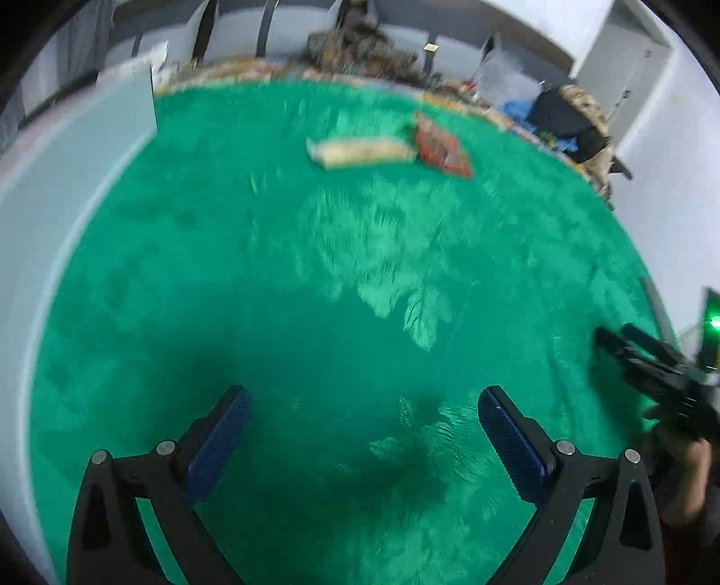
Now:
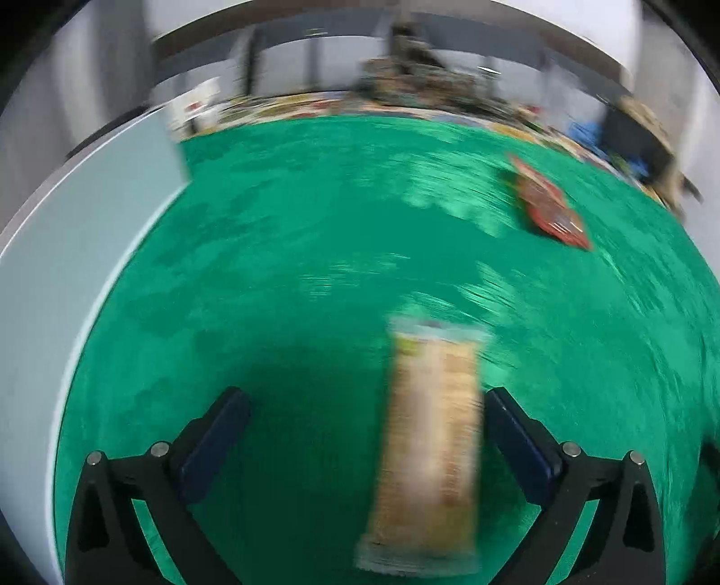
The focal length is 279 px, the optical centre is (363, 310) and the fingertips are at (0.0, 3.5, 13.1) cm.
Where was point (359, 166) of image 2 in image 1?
[297, 126]
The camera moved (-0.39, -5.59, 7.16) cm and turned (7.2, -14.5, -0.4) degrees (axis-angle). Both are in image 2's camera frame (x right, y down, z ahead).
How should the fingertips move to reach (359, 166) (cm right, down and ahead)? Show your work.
Same point in image 1: (297, 126)
Lens distortion: too large to triangulate
Estimated depth ≈ 23.3 cm
Right of the camera ≈ -0.4 cm
Down from the camera ≈ -13.2 cm
From the fingertips = (right, down, depth) − fingertips = (-0.4, -13.2, 23.3) − (0.0, 3.5, 13.1) = (-0.4, -16.7, 10.2) cm
Would closing now pinch that exact spot? no
